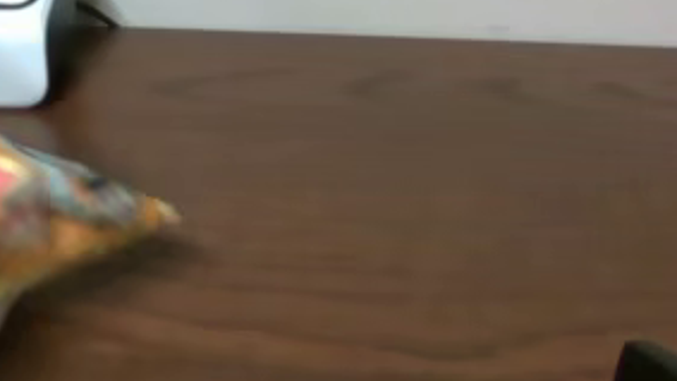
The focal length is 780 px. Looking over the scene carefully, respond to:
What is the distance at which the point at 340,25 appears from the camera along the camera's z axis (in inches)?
23.32

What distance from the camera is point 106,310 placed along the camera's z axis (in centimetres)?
34.0

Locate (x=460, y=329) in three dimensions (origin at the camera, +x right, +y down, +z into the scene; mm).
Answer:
(49, 58, 348)

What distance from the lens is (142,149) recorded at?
451mm

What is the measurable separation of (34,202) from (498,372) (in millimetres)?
197

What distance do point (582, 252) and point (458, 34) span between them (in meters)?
0.248

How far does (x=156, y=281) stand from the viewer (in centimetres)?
35.9

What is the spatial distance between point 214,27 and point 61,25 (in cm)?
13.2

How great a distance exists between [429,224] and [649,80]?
23.2 cm

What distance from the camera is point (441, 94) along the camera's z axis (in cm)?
52.4

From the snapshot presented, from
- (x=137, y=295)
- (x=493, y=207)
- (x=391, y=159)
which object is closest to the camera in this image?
(x=137, y=295)

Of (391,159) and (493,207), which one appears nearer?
(493,207)

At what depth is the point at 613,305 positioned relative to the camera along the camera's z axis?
0.368 metres

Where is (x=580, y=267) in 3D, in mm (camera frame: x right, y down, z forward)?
(109, 35, 388)

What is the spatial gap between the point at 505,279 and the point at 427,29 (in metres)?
0.270

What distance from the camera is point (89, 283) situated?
35.4 cm

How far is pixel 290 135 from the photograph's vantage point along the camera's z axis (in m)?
0.472

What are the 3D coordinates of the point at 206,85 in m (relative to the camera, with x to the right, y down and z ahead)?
(-0.090, -0.072, 0.521)

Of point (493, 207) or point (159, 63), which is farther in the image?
point (159, 63)

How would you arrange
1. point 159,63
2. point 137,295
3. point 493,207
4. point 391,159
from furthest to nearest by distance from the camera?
point 159,63, point 391,159, point 493,207, point 137,295

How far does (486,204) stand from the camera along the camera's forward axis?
0.424 m

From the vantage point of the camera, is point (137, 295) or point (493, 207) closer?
point (137, 295)

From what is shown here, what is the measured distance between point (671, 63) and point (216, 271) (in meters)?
0.372
